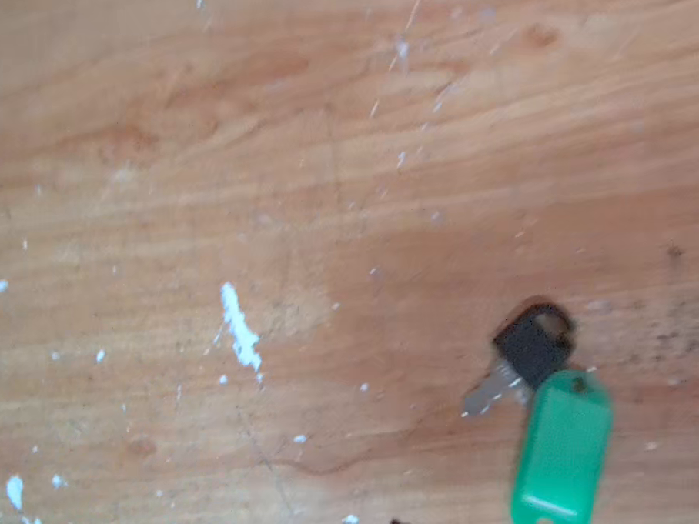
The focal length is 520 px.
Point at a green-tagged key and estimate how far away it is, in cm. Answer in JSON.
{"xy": [569, 430], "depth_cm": 14.4}
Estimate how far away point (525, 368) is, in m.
0.15
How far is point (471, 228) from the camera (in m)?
0.17
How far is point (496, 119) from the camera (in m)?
0.17
